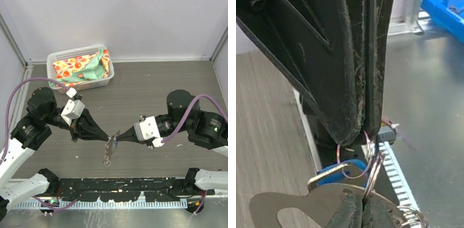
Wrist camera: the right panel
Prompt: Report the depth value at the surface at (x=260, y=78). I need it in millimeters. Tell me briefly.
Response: Somewhere near 758 millimetres.

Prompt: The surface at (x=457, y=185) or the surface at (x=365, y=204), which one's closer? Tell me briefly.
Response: It looks like the surface at (x=365, y=204) is nearer.

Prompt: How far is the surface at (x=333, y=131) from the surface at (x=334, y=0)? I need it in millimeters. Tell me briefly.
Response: I get 50 millimetres.

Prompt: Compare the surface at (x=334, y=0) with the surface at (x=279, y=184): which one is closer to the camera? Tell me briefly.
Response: Closer: the surface at (x=334, y=0)

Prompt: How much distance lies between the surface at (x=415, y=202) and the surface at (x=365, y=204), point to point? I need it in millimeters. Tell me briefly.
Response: Roughly 462 millimetres.

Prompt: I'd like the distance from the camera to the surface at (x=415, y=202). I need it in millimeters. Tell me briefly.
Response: That's 569 millimetres.

